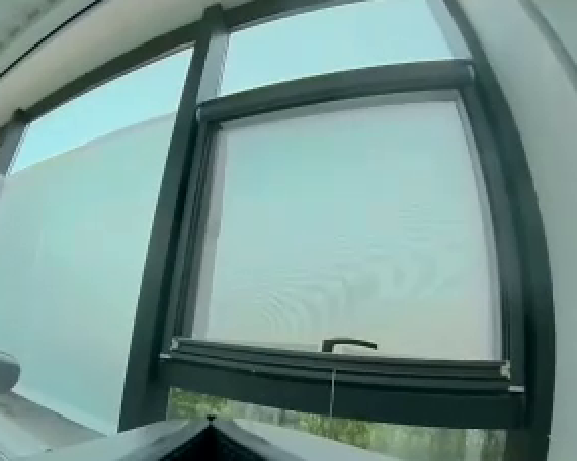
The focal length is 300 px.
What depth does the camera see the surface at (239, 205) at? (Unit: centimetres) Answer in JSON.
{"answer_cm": 92.1}
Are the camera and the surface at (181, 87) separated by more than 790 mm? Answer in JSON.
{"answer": true}
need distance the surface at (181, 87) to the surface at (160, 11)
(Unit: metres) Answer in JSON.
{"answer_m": 0.484}
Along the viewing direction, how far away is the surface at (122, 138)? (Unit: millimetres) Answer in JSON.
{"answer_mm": 1192}
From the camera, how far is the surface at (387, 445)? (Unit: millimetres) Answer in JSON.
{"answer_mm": 610}
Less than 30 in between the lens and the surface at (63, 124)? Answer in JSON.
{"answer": false}
